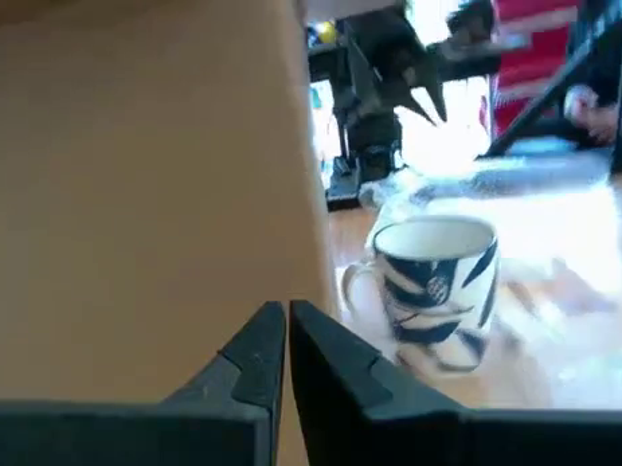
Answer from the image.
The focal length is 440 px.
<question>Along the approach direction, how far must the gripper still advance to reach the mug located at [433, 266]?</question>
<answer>Around 15.3 cm.</answer>
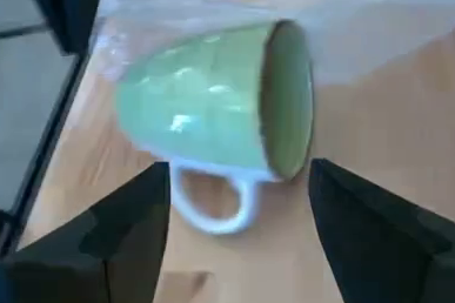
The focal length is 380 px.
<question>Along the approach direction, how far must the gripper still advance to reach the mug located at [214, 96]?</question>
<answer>Around 8.2 cm.</answer>
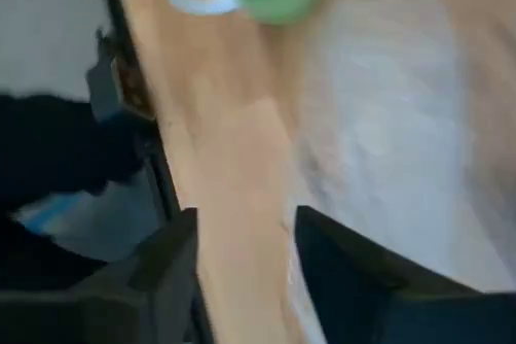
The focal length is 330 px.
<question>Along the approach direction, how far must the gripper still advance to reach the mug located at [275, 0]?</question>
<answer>Around 15.7 cm.</answer>
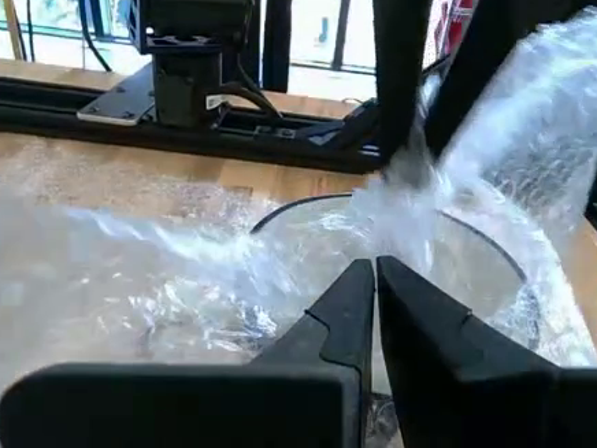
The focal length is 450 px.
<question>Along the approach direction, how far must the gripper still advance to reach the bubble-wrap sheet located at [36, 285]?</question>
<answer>Around 11.9 cm.</answer>
